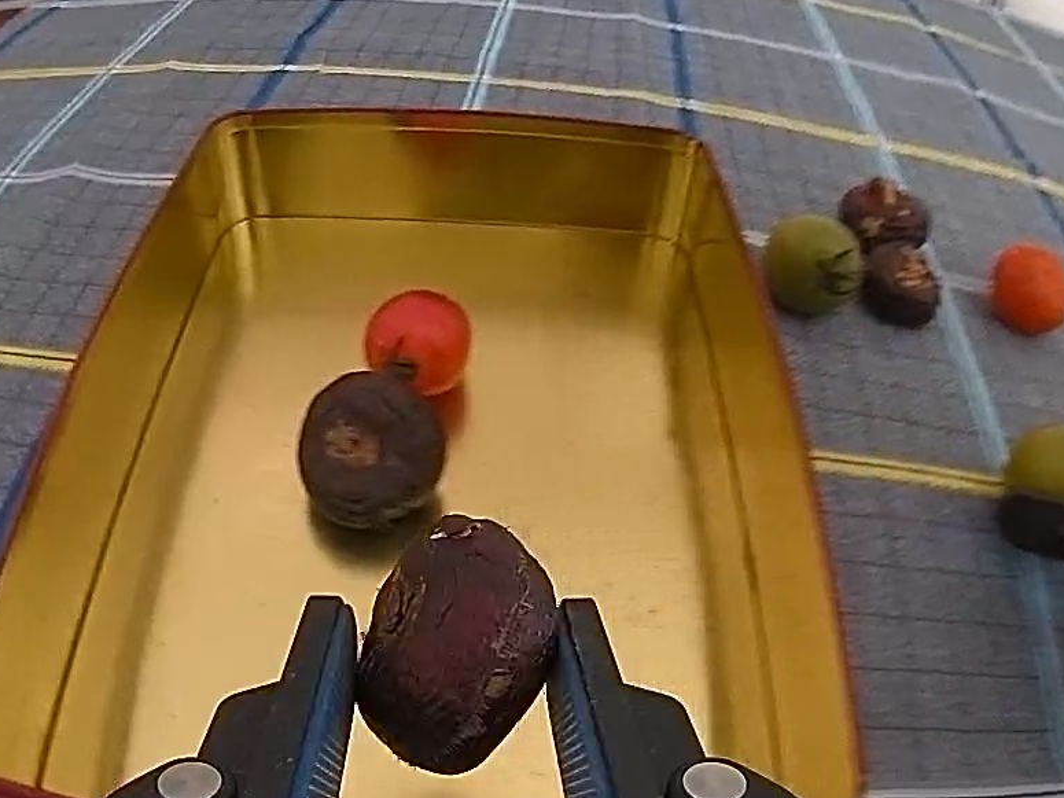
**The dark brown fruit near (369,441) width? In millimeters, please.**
38 mm

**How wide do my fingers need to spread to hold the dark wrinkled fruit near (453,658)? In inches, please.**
0.9 in

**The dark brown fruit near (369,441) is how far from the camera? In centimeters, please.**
21.5 cm

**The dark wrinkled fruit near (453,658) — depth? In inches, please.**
4.0 in

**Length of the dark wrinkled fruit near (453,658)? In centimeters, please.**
3.5 cm

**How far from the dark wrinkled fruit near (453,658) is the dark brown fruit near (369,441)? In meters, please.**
0.116 m

